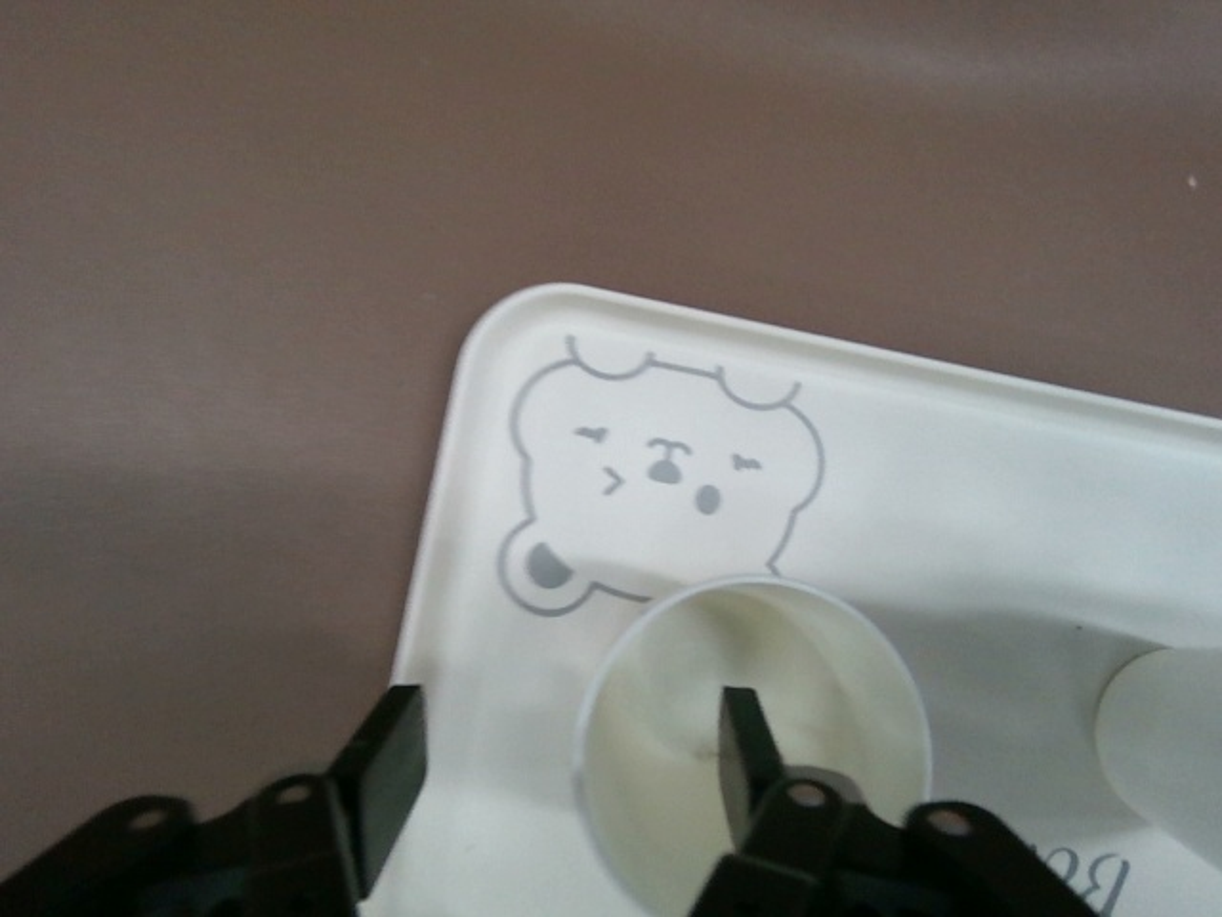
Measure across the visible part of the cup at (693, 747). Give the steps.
Actual span ≈ 9.4 cm
Edge pixels: (578, 796), (900, 660)
Apparent span = √((900 − 578)² + (796 − 660)²) = 350 px
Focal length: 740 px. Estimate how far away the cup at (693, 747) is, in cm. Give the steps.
Depth = focal length × actual span ÷ apparent span = 740 × 9.4 ÷ 350 = 19.9 cm
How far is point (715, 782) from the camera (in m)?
0.219
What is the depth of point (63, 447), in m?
0.227
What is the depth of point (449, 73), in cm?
24.5
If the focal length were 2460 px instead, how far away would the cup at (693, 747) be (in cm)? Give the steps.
Depth = focal length × actual span ÷ apparent span = 2460 × 9.4 ÷ 350 = 66.1 cm
